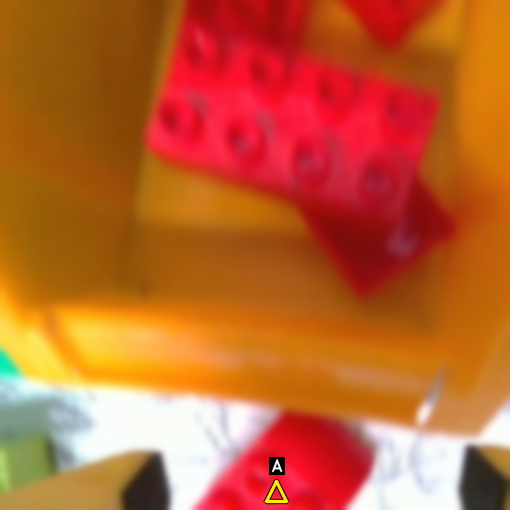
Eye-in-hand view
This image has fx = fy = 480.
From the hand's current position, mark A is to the left.
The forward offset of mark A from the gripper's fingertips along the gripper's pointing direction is 0.028 m.
